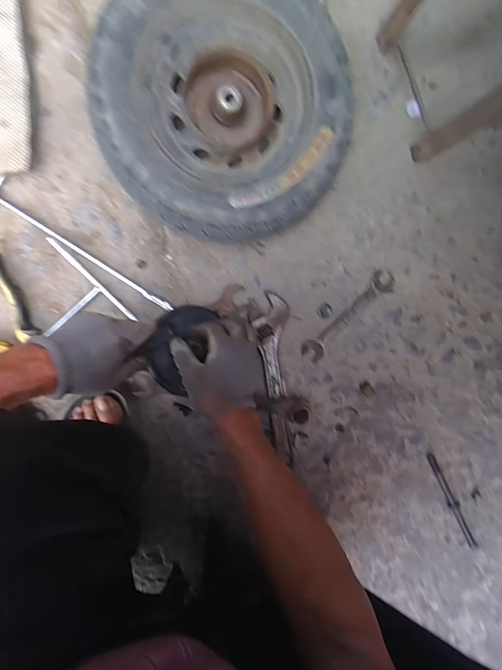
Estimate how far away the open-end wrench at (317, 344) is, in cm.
55.7
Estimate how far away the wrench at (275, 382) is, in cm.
55.1
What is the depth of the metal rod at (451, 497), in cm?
64.1
